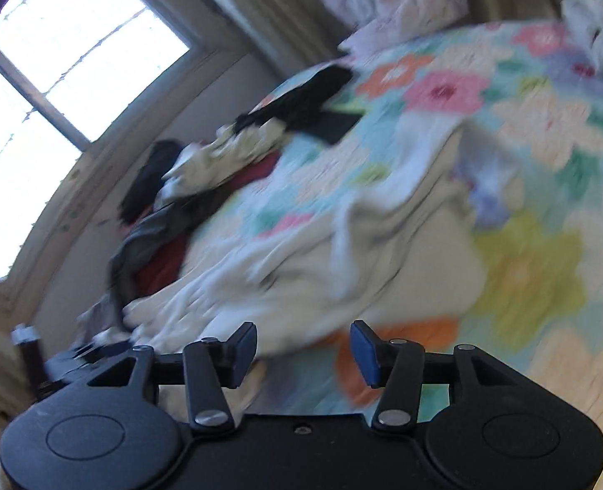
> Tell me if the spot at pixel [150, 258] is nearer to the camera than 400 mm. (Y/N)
N
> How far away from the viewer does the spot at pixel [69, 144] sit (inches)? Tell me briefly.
The z-distance from the camera to the spot at pixel [69, 144] is 37.7 in.
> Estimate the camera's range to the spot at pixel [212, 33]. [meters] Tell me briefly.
The spot at pixel [212, 33] is at a depth of 1.161 m.
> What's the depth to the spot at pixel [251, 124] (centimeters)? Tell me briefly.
Along the camera's viewing axis, the spot at pixel [251, 124] is 67.6 cm out.
